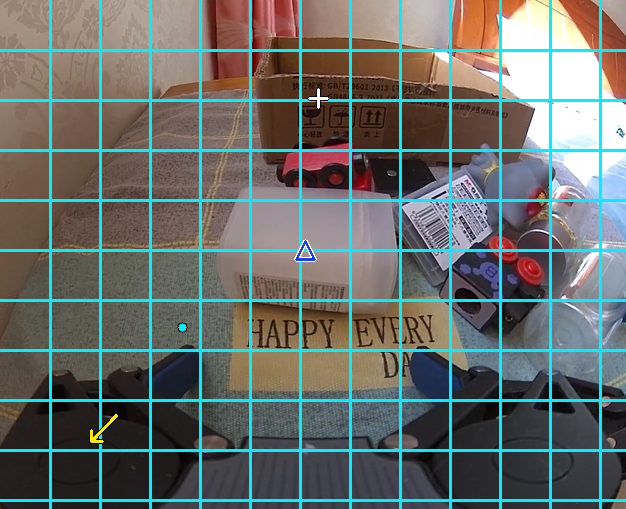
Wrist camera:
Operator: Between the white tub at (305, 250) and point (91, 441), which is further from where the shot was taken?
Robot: the white tub at (305, 250)
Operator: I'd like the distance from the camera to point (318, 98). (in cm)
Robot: approximately 22.1 cm
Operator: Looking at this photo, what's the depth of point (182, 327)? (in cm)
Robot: approximately 15.9 cm
